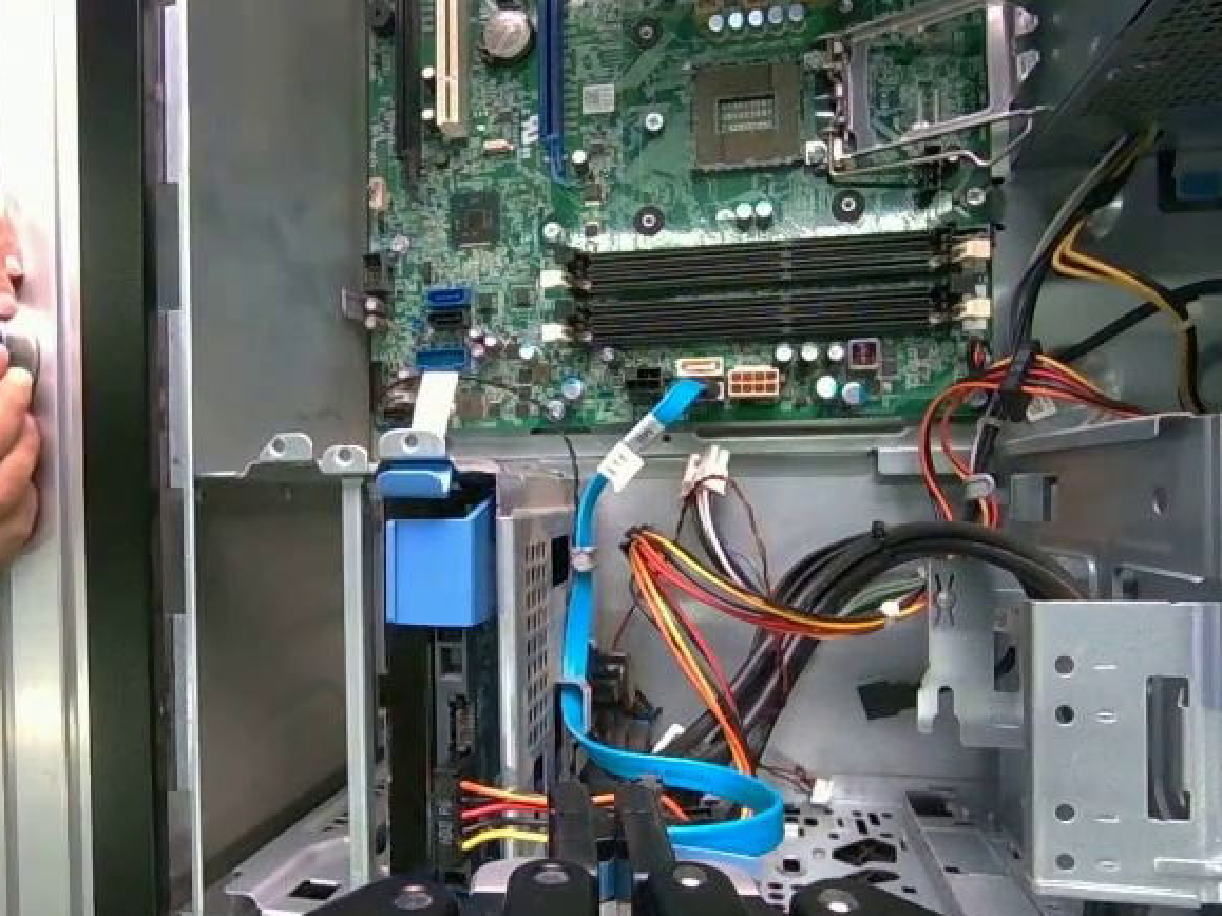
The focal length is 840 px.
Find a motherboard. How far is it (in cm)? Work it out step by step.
Location: (615, 212)
Opposite edges: (370, 205), (990, 205)
Size in pixels = 990 - 370 = 620 px
Actual size ≈ 24.6 cm
Depth = focal length * actual size / size in pixels = 840 * 24.6 / 620 = 33.3 cm
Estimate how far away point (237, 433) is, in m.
0.277
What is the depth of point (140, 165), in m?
0.205
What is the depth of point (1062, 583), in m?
0.218
